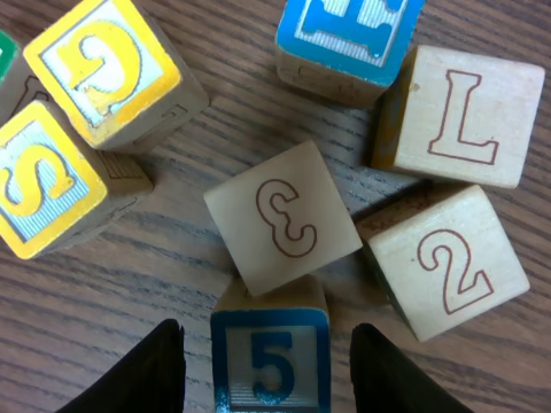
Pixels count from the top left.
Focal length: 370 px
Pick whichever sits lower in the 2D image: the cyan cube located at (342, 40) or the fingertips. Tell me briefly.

The fingertips are lower in the 2D image.

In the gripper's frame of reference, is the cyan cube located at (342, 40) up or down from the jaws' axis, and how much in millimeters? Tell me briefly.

Just 70 mm up.

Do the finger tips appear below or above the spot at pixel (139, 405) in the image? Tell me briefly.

The finger tips appear above the spot at pixel (139, 405) in the image.

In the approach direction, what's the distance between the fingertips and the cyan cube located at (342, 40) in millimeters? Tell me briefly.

23 mm more.

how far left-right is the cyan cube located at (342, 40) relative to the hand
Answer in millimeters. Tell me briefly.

Probably 15 mm right.

